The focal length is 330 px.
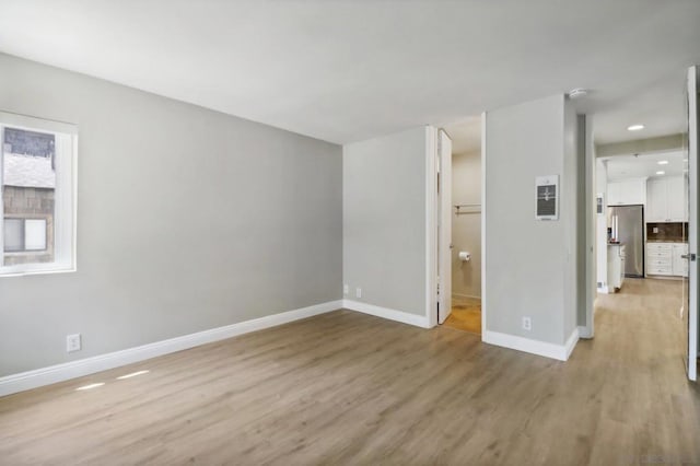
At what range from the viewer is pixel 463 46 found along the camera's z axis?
226 centimetres

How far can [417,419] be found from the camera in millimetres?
2119

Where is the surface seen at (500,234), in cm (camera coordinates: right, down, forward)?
(158, 2, 347)

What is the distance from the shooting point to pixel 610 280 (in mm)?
6250

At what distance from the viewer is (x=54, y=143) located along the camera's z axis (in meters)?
2.70

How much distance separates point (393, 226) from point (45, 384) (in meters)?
3.72

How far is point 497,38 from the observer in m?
2.16

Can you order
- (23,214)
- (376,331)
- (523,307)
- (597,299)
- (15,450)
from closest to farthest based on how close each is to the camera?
1. (15,450)
2. (23,214)
3. (523,307)
4. (376,331)
5. (597,299)

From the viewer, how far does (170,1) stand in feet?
6.07

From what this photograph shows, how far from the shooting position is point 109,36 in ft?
7.18

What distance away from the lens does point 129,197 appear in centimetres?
298

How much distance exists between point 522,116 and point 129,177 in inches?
149

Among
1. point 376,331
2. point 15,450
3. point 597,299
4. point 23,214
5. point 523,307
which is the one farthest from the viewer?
point 597,299

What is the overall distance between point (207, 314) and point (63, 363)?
1176 mm

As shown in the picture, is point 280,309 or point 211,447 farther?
point 280,309

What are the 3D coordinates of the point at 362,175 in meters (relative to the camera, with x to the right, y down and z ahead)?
(0.18, -0.84, 4.82)

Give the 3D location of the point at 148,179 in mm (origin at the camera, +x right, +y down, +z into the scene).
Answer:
(-1892, -497, 3096)

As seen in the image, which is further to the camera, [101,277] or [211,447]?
[101,277]

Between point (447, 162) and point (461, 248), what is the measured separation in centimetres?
203

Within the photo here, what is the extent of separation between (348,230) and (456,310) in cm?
201

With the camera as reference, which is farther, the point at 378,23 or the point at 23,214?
the point at 23,214

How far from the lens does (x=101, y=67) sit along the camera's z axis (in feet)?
8.55

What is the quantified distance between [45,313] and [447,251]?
13.6 ft
